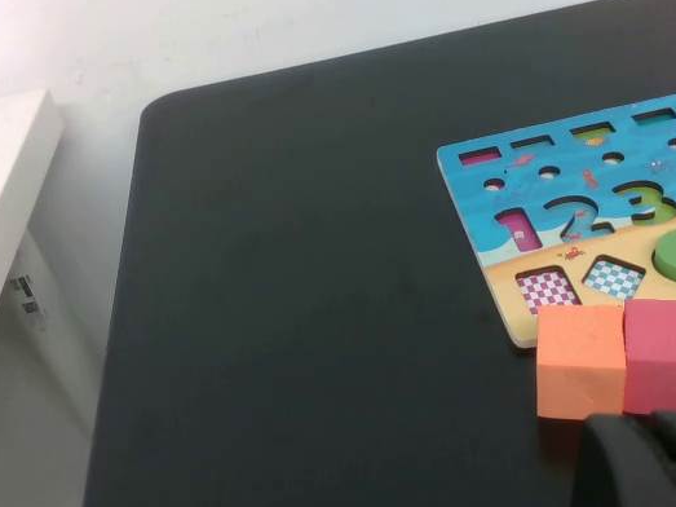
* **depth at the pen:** Pen not found
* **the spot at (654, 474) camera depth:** 3.7 in
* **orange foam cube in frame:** YES
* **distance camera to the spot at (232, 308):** 16.5 in
